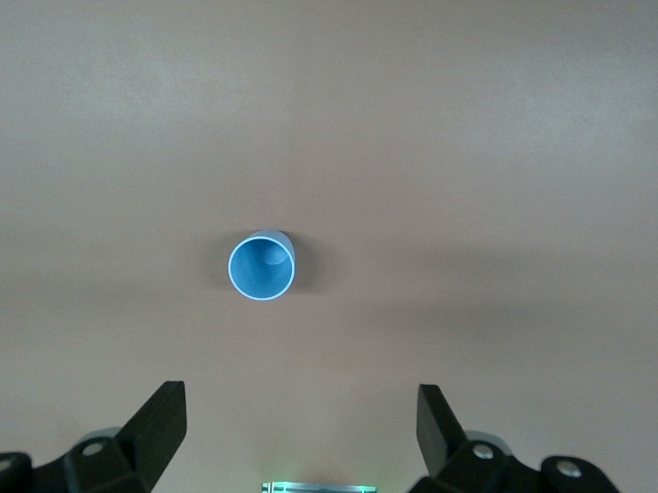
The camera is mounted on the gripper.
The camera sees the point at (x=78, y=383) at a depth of 24.2 inches.
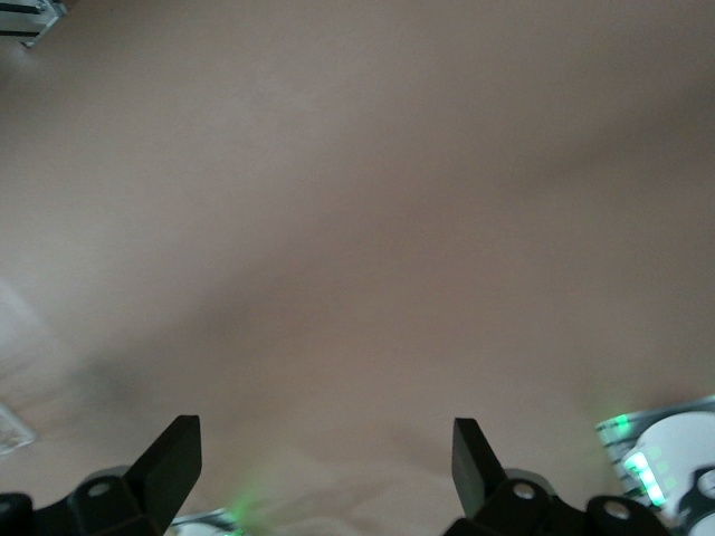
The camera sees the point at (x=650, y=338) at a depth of 23.3 inches.
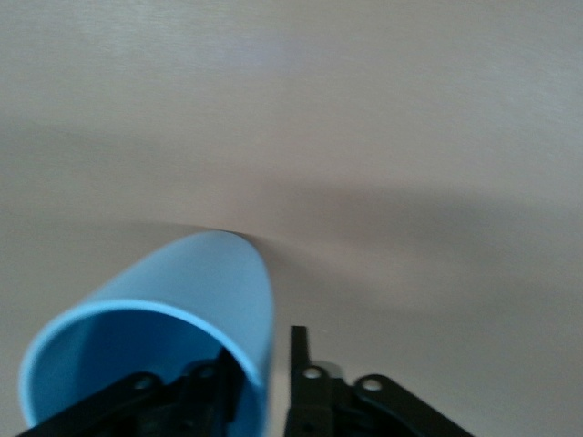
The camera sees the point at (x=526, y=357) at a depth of 8.7 inches.
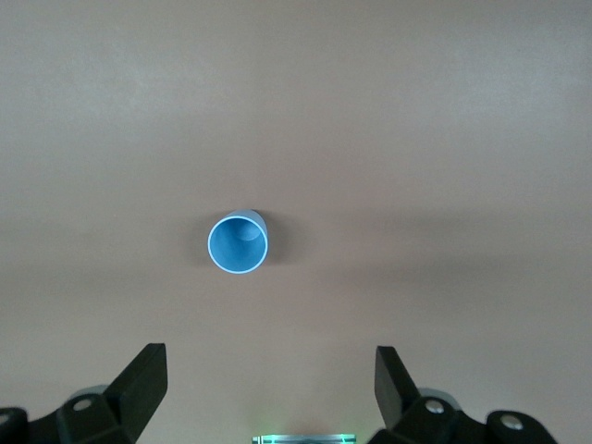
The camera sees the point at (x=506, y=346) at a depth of 24.7 inches.
